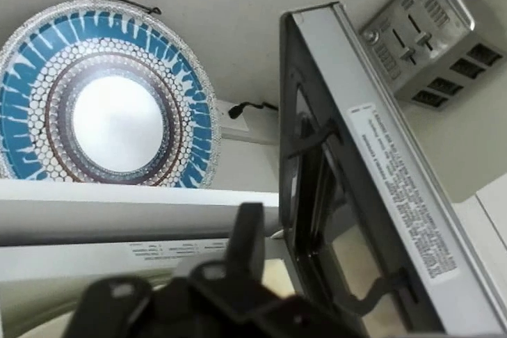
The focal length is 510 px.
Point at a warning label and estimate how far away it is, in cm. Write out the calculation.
Location: (399, 189)
Edge pixels: (359, 105), (443, 280)
Apparent size = sqrt((443 - 359)^2 + (280 - 105)^2) = 194 px
Real size: about 10.0 cm
Depth = focal length * real size / apparent size = 510 * 10.0 / 194 = 26.3 cm
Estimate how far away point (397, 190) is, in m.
0.252
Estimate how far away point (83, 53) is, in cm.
84.9
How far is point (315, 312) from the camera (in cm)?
9.5
